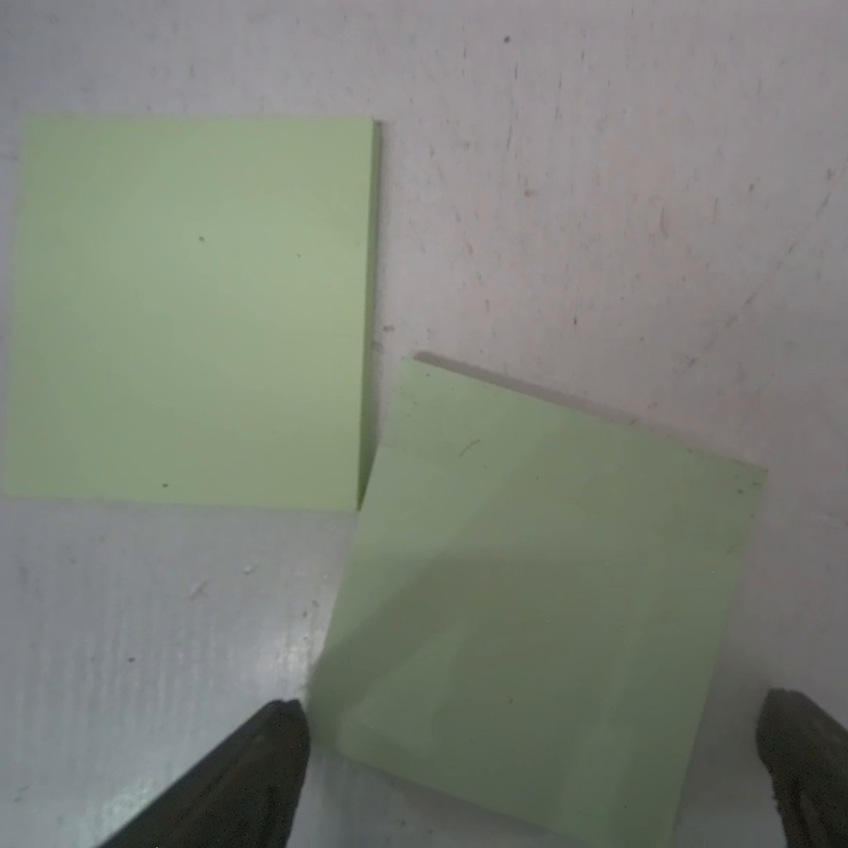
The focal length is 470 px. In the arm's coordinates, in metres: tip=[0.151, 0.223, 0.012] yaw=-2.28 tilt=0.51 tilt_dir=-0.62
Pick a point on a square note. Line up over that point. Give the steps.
Square note: pixel (190, 313)
Spot straight below the gripper: (513, 706)
Error right in the image ≈ -0.069 m
Error up in the image ≈ 0.075 m
Image right, in the arm's axes = (cos(yaw), sin(yaw)) = (cos(-2.28), sin(-2.28)) = (-0.651, -0.759)
Image up, in the arm's axes = (-sin(yaw), cos(yaw)) = (0.759, -0.651)
Move = error right × image right + error up × image up = -0.069 × (-0.651, -0.759) + 0.075 × (0.759, -0.651) = (0.102, 0.004) m
Target = tip + move = (0.151, 0.223) + (0.102, 0.004) = (0.253, 0.227) m
Length of the move = √(0.102² + 0.004²) = 0.102 m
Lined up already (within 0.02 m)? 0.102 ≥ 0.02, so no
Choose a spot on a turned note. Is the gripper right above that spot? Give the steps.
Turned note: pixel (531, 608)
Spot straight below the gripper: (513, 706)
Error right in the image ≈ 0.004 m
Error up in the image ≈ 0.019 m
Image right, in the arm's axes = (cos(yaw), sin(yaw)) = (cos(-2.28), sin(-2.28)) = (-0.651, -0.759)
Image up, in the arm's axes = (-sin(yaw), cos(yaw)) = (0.759, -0.651)
Move = error right × image right + error up × image up = 0.004 × (-0.651, -0.759) + 0.019 × (0.759, -0.651) = (0.012, -0.015) m
Target = tip + move = (0.151, 0.223) + (0.012, -0.015) = (0.163, 0.208) m
Length of the move = √(0.012² + (-0.015)²) = 0.019 m
Lined up (within 0.02 m)? 0.019 < 0.02, so yes
